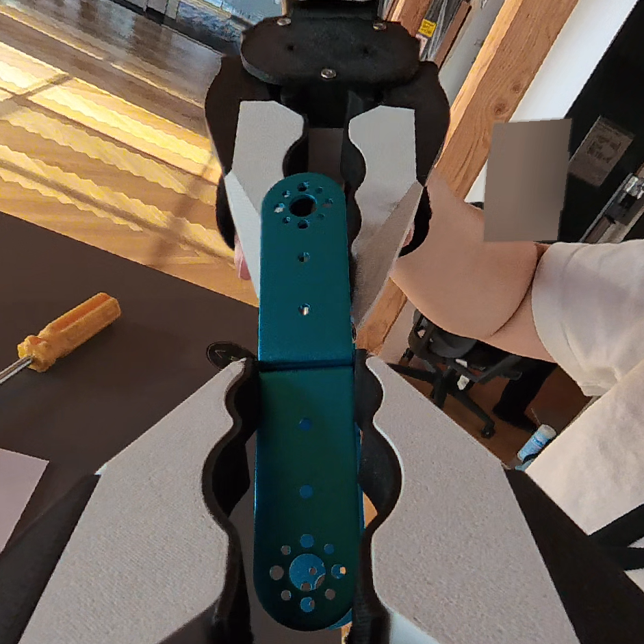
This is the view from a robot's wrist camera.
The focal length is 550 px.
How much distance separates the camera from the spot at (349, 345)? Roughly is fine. roughly 0.14 m
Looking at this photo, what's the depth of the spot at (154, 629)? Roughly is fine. roughly 0.06 m
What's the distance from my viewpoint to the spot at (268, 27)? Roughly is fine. roughly 0.25 m
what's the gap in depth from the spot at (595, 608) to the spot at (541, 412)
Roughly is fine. roughly 3.12 m
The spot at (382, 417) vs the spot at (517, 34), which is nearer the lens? the spot at (382, 417)
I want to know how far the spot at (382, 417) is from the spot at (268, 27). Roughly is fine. roughly 0.21 m
